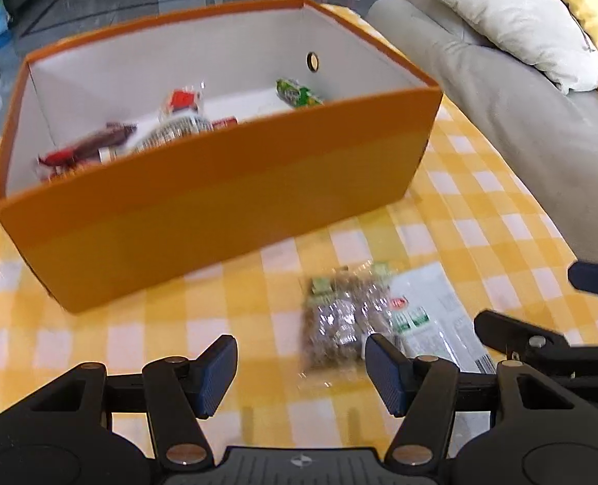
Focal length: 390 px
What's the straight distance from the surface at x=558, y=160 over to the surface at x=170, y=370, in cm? 58.6
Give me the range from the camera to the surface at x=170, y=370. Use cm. 9.4
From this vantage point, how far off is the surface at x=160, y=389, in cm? 8.3
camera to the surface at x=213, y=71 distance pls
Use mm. 376
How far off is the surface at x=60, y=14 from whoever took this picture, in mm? 1822
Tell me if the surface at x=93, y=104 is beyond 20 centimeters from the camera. Yes.
